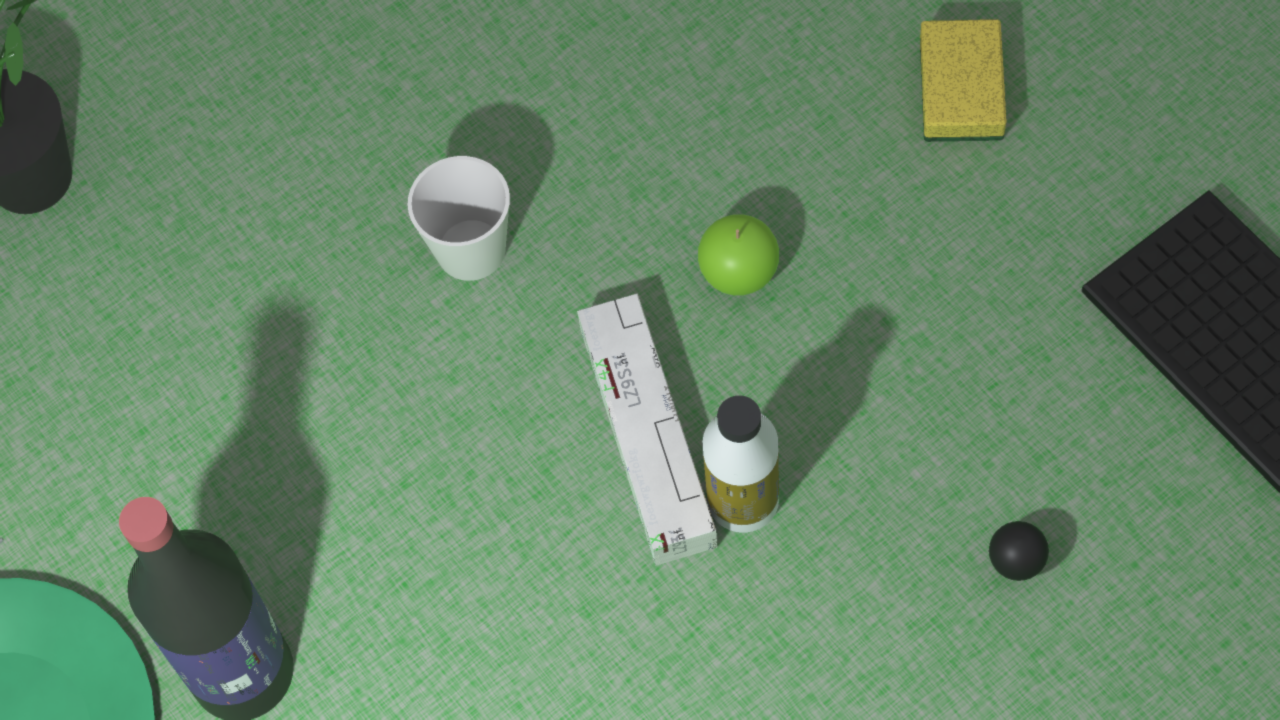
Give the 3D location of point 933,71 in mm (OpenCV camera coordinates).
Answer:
(231, -227, 1948)

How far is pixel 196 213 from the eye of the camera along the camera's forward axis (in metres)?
1.963

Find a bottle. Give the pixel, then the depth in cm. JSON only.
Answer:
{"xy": [741, 466], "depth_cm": 171.9}

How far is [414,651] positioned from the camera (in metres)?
1.797

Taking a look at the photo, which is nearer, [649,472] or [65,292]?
[649,472]

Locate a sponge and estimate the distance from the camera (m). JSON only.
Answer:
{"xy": [962, 80], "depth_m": 1.943}

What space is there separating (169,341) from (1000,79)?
2.227 feet

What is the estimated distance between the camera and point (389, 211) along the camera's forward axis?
195.4 cm

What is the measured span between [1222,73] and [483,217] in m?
0.596

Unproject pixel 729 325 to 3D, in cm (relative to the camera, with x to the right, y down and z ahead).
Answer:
(6.8, -2.6, 189.4)

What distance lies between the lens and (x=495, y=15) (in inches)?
79.76

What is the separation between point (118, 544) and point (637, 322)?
421 mm

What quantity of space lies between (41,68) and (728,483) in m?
0.703

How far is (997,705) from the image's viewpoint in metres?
1.756

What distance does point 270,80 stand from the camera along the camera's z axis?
201.2 cm

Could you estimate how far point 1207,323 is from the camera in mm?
1857

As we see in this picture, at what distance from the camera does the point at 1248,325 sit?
1.854 meters

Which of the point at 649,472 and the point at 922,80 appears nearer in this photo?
the point at 649,472
